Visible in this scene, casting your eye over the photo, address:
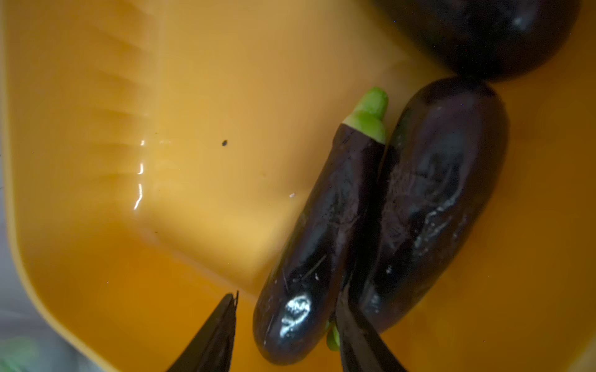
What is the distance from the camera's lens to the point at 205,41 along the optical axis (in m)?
0.14

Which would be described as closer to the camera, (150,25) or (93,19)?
(93,19)

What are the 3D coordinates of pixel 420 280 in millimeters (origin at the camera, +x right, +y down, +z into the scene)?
(59, 39, 93)

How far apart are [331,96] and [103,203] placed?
7.10 inches

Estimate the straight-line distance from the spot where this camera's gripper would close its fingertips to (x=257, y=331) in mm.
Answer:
33

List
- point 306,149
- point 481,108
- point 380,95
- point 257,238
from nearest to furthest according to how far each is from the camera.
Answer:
point 481,108 → point 380,95 → point 306,149 → point 257,238

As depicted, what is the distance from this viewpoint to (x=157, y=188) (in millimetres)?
176

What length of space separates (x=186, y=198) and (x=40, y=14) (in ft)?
0.40

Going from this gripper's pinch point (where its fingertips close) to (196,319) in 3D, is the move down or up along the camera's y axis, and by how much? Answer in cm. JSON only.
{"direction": "down", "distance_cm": 3.7}

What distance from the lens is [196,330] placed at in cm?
14.2

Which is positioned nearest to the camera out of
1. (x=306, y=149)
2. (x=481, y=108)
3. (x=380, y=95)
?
(x=481, y=108)

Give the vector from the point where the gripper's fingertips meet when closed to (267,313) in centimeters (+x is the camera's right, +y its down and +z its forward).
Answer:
(-1.1, 1.1, 1.3)

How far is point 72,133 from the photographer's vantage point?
0.13 metres

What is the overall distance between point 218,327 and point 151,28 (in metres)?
0.18

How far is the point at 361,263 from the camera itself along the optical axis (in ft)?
0.34

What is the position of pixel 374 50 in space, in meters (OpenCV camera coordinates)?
(0.048, -0.070, 0.116)

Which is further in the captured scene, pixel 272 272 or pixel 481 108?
pixel 272 272

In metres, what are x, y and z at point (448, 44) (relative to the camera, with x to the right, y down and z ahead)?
(0.066, -0.054, 0.086)

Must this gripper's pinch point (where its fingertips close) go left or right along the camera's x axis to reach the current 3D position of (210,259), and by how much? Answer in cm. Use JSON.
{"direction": "left", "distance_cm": 6.4}

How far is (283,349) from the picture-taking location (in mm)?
106

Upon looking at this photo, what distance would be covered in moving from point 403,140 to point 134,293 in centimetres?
19.2

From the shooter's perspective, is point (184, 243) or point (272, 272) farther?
point (184, 243)

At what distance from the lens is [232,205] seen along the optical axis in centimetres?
15.9

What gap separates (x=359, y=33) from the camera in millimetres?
117

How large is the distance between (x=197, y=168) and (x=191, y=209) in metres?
0.03

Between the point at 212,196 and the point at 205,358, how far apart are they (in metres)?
0.11

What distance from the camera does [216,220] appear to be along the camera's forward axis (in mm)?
166
